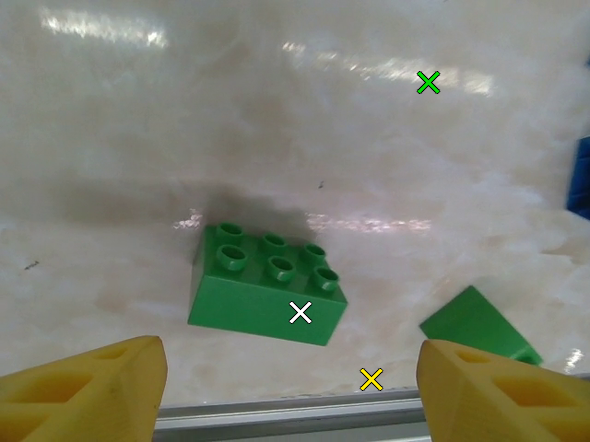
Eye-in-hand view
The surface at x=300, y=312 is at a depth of 0.115 m.
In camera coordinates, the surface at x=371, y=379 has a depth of 0.184 m.
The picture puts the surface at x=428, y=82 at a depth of 0.122 m.
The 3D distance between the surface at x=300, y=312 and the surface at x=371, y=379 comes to 0.094 m.
